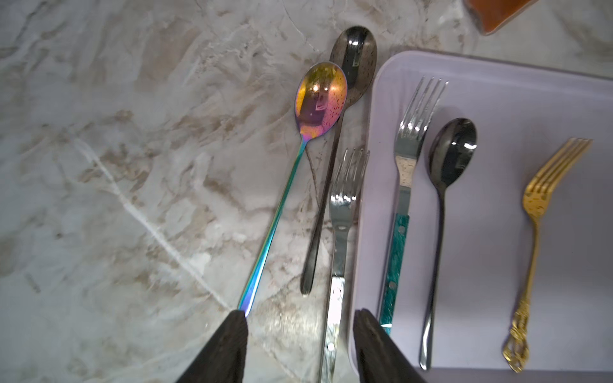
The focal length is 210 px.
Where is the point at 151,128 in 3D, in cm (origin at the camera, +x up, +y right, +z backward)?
(5.5, -12.5, -17.8)

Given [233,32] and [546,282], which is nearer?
[233,32]

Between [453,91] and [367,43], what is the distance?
0.301 feet

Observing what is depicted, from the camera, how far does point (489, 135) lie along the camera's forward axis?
0.20m

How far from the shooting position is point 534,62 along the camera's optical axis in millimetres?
205

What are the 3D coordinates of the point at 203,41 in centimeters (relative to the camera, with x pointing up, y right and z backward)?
(12.3, -8.3, -17.9)

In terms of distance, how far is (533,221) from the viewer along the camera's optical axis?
20.4 centimetres

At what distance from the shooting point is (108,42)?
17.3 cm

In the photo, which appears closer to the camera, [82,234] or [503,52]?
[82,234]

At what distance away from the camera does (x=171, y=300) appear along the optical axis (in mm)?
183

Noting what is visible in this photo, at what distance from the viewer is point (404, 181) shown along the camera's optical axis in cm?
19.2

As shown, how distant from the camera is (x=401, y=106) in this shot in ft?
0.63

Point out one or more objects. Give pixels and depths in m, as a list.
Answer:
- marble table (116, 166): 0.176 m
- rainbow spoon (320, 96): 0.170 m
- dark spoon (355, 57): 0.173 m
- teal-handled fork (403, 186): 0.192 m
- black spoon (453, 150): 0.176 m
- marble-handled fork (342, 206): 0.192 m

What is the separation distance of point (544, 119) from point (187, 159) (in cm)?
33.0

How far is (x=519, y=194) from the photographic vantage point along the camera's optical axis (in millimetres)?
205

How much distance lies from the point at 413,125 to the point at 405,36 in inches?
2.97

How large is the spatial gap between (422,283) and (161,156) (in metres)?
0.25
